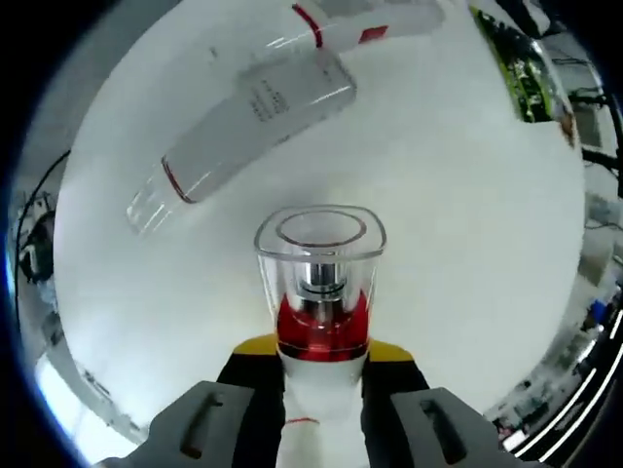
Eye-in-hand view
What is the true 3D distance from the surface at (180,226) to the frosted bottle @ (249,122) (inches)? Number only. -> 3.0
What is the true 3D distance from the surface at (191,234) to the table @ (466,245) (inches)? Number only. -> 7.0
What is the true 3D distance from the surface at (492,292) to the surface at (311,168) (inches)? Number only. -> 7.4
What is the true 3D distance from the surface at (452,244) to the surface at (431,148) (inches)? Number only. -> 2.5
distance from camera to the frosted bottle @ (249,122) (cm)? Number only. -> 6.1
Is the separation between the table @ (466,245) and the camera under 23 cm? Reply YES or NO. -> YES.
